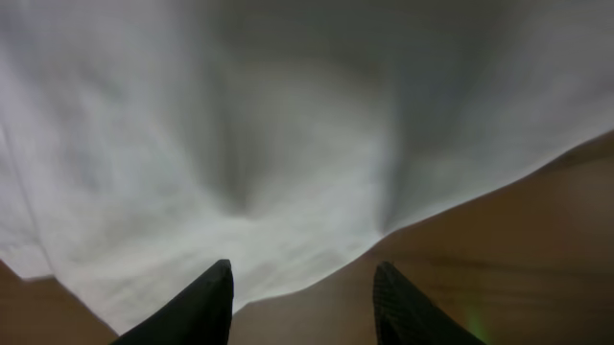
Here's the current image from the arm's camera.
The spot at x=531, y=159 lies at roughly 9.8 cm from the camera.
Taking depth into account, the spot at x=544, y=48 and the white T-shirt seen at x=287, y=144 are 7.0 cm apart.
From the viewpoint of this photo, the spot at x=489, y=206 is 11.1 cm away.
